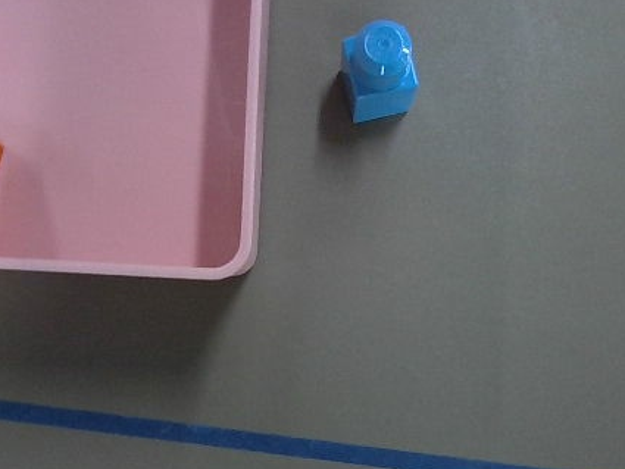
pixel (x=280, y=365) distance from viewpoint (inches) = 13.7
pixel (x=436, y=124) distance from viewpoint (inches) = 14.3
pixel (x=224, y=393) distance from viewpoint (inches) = 13.6
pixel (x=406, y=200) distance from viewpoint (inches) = 14.1
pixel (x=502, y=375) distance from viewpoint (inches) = 13.5
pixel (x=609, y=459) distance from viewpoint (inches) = 13.3
